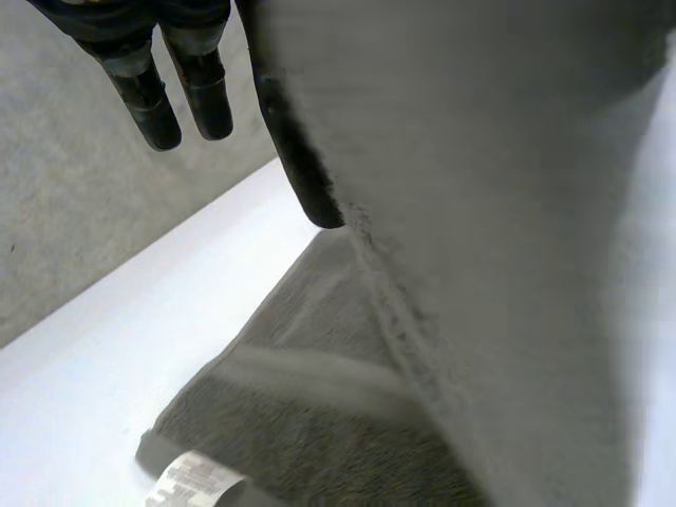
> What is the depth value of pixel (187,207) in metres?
0.692
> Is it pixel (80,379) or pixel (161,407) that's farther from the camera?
pixel (80,379)
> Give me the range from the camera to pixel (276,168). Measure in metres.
0.734
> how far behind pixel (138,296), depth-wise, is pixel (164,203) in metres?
0.151
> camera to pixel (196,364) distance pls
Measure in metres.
0.364
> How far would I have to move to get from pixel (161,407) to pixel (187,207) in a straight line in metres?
0.424
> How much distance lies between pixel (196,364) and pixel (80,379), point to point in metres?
0.145
